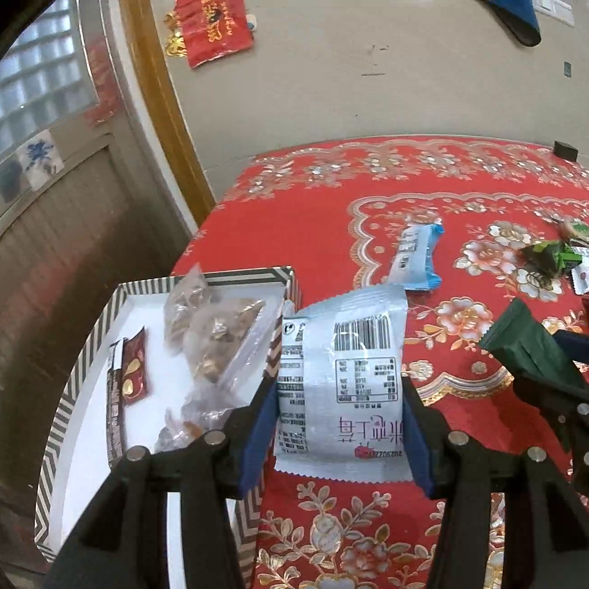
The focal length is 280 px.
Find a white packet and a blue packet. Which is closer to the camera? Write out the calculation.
White packet: at (342, 346), depth ~ 10.9 cm
Blue packet: at (412, 268), depth ~ 21.6 cm
Compare the depths: 10.9 < 21.6
Answer: white packet
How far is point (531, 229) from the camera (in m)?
0.272
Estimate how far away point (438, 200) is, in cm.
32.6
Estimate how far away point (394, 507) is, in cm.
13.1
